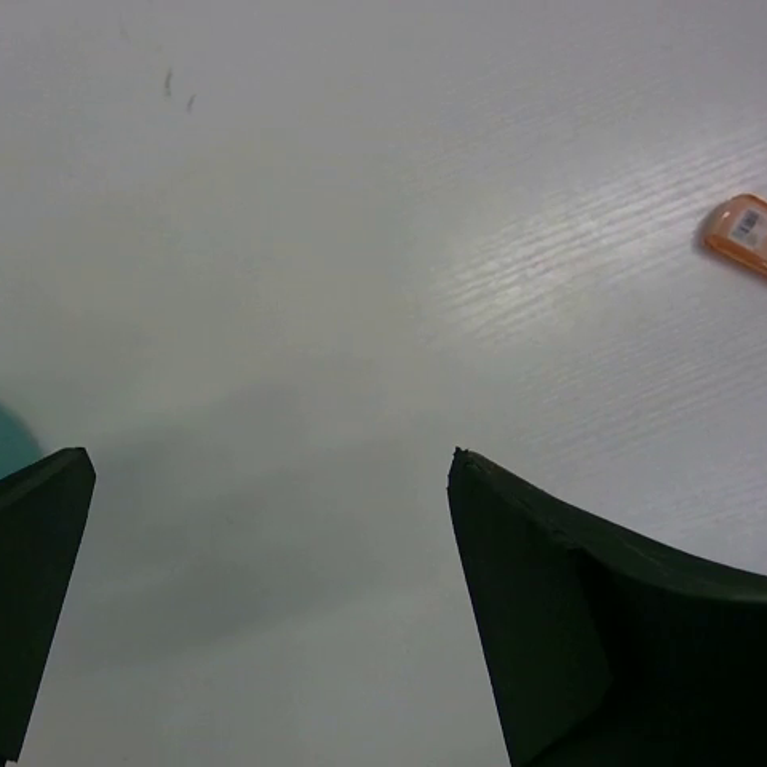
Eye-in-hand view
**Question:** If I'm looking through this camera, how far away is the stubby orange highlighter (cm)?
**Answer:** 28 centimetres

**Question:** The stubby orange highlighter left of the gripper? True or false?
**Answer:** false

